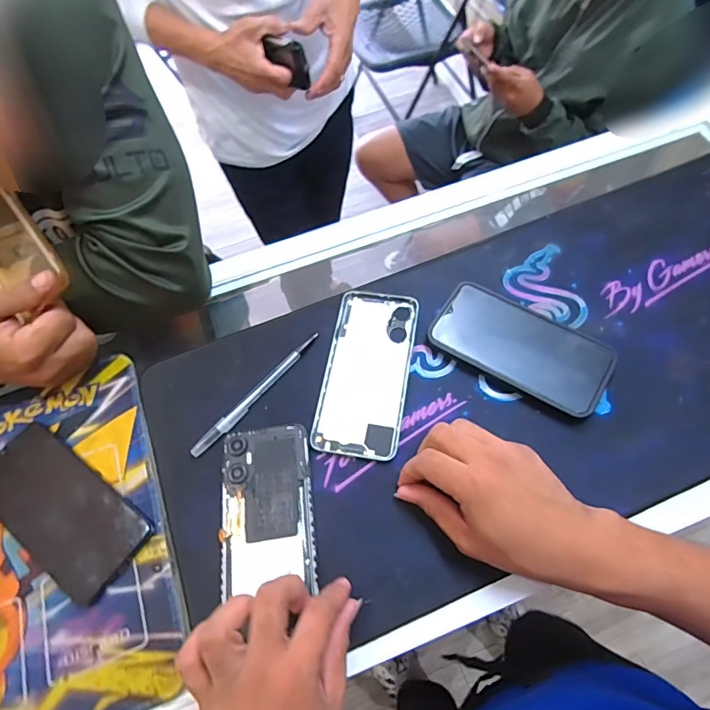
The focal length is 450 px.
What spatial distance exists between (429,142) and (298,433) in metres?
1.189

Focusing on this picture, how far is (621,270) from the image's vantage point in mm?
455

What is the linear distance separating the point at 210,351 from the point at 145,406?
7.8 centimetres

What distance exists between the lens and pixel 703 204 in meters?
0.487

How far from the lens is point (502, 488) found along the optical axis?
0.299m

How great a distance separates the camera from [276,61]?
2.384 feet

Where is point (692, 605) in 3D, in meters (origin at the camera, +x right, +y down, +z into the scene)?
(0.214, 0.159, 0.271)

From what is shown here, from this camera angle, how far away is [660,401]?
1.277 feet

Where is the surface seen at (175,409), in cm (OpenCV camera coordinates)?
(-16.6, 5.2, 41.9)

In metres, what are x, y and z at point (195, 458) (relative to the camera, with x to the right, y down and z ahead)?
(-0.140, 0.091, 0.393)

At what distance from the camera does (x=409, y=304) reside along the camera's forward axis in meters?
0.453

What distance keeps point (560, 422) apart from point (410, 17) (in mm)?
2009

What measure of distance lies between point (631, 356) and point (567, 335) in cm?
6.0

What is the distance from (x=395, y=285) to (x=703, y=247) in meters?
0.317

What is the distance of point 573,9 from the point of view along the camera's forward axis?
1.004 meters

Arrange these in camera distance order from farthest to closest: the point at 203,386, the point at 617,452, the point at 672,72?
the point at 672,72
the point at 203,386
the point at 617,452

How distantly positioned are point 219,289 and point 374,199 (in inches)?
58.56

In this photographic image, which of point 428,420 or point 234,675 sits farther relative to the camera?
point 428,420

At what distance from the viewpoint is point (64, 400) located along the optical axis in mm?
433

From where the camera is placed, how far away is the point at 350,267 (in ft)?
5.561

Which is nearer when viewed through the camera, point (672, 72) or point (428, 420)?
point (428, 420)

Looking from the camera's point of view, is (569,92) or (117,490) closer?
(117,490)

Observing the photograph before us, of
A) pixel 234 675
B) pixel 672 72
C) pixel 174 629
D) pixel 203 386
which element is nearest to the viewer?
pixel 234 675
